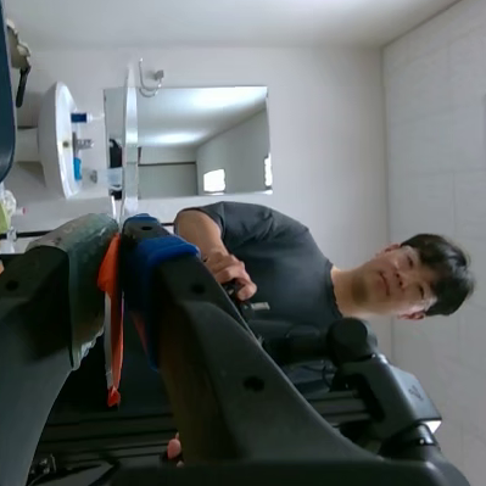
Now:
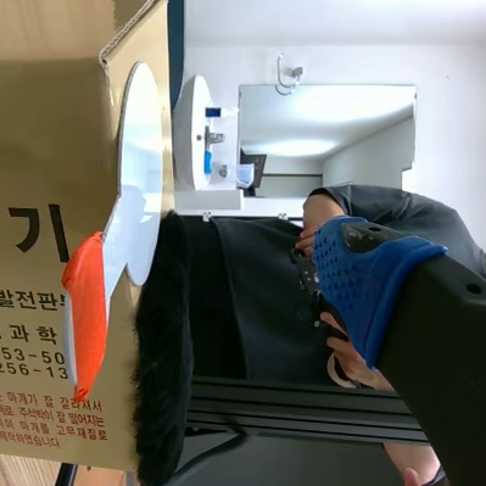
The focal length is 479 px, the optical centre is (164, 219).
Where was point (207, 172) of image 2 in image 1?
[78, 178]
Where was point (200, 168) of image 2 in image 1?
[70, 175]
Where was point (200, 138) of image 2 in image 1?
[67, 144]
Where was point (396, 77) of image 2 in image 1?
[249, 78]
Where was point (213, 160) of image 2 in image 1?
[83, 166]
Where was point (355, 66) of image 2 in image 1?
[212, 68]
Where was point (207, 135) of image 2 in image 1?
[75, 141]
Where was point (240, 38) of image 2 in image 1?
[100, 42]
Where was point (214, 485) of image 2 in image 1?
out of view
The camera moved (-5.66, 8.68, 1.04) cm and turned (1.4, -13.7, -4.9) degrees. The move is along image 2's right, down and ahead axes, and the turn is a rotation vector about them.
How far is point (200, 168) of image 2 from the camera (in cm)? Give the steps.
Match in image 1: (70, 175)
Lens distortion: small
With the camera's turn undone = (70, 175) rotated by (-1.4, 13.7, 4.9) degrees = (189, 185)
Disparity in y = 185 − 168 = 17 px
Pixels from centre = 185 − 219 = -34 px
Depth = (focal length × move down − pixels from centre × move ahead) / disparity = (479 × 8.68 − (-34) × 1.04) / 17 = (4157.72 − (-35.36)) / 17 = 4193.08 / 17 = 246.7 cm
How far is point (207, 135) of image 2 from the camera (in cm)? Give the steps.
Match in image 1: (75, 141)
Lens distortion: small
With the camera's turn undone = (75, 141) rotated by (-1.4, 13.7, 4.9) degrees = (197, 152)
Disparity in y = 152 − 135 = 17 px
Pixels from centre = 152 − 219 = -67 px
Depth = (focal length × move down − pixels from centre × move ahead) / disparity = (479 × 8.68 − (-67) × 1.04) / 17 = (4157.72 − (-69.68)) / 17 = 4227.4 / 17 = 248.7 cm
